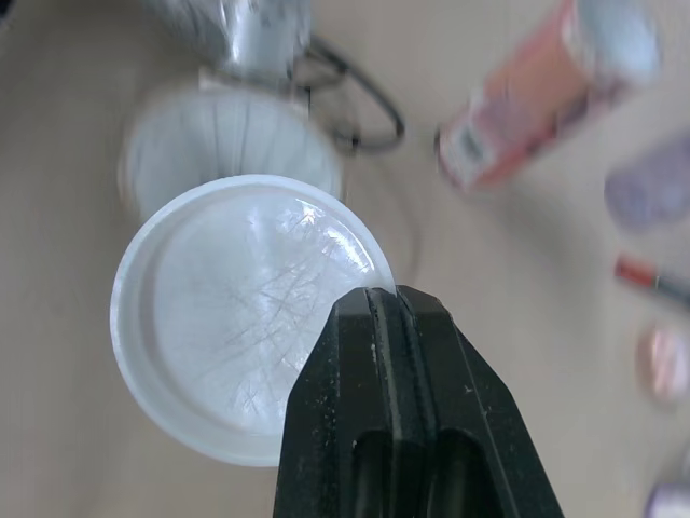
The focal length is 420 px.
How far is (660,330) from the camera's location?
39.6 centimetres

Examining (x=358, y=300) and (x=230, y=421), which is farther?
(x=230, y=421)

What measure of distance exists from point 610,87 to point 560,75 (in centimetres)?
2.8

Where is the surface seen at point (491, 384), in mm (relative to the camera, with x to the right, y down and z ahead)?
(22, 19, 64)

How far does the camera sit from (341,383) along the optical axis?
0.202 ft

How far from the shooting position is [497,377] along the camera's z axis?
2.59 inches

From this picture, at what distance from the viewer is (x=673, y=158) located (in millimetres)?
362

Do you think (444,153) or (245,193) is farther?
(444,153)

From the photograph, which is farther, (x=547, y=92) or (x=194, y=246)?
(x=547, y=92)

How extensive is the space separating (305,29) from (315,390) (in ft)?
0.81

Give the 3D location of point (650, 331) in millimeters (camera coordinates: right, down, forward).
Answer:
(283, 65, 390)

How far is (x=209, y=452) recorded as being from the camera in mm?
101

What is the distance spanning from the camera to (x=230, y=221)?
10.7cm

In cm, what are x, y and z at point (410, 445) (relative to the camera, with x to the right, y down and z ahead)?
(0.8, 2.5, 5.7)

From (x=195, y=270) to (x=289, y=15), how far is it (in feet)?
0.66

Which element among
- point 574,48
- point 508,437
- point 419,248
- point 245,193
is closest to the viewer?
point 508,437

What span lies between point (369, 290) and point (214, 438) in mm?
57

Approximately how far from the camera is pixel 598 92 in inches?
9.02

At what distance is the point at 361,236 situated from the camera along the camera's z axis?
0.347ft

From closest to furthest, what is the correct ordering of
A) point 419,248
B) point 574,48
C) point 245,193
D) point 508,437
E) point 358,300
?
point 508,437, point 358,300, point 245,193, point 574,48, point 419,248

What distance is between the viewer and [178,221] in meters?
0.10

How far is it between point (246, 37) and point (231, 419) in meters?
0.21

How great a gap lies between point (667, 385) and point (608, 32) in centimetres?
31.0
